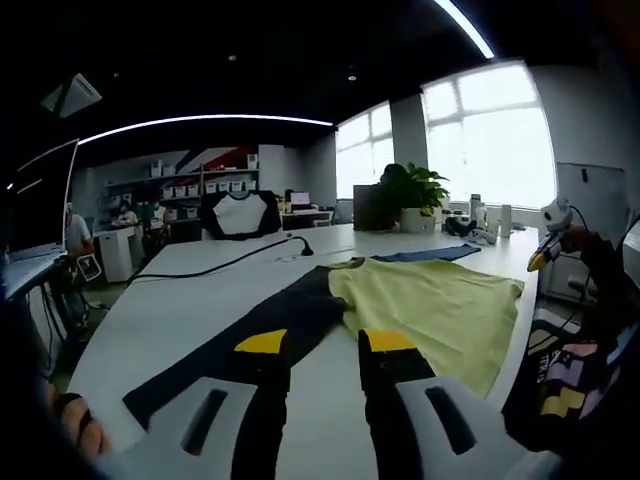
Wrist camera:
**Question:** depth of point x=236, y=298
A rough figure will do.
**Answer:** 0.3 m

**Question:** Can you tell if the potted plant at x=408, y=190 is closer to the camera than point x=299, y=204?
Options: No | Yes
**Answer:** Yes

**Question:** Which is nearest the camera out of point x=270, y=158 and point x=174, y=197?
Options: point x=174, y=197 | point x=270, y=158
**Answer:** point x=174, y=197

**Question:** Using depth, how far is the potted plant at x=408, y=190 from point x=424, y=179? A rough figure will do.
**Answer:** 0.1 m

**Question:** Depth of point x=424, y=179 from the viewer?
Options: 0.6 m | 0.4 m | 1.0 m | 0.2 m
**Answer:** 1.0 m

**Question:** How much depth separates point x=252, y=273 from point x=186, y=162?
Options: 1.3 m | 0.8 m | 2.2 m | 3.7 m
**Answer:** 3.7 m

